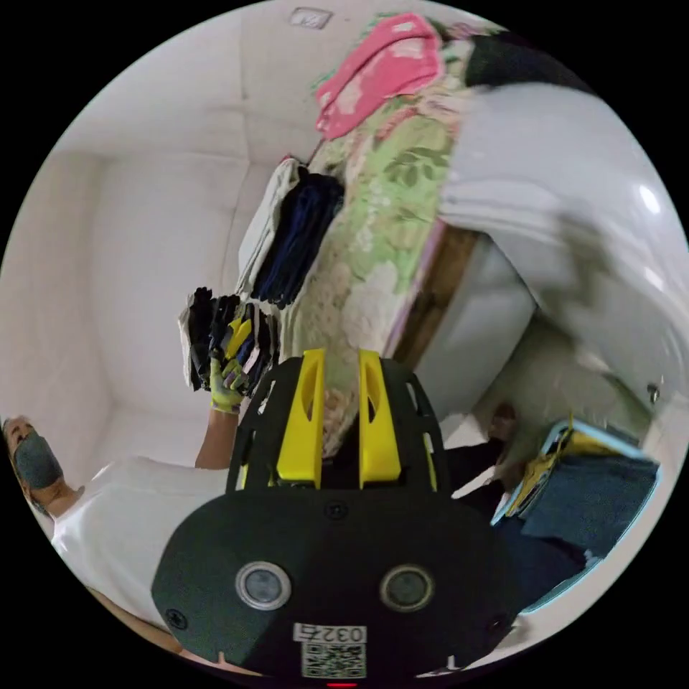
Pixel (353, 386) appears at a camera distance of 26.4 cm.
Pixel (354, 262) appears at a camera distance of 24.7 cm.
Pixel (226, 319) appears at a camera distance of 50.1 cm.
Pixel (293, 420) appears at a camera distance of 7.5 cm.
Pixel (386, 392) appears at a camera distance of 8.7 cm.
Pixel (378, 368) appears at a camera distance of 10.0 cm.
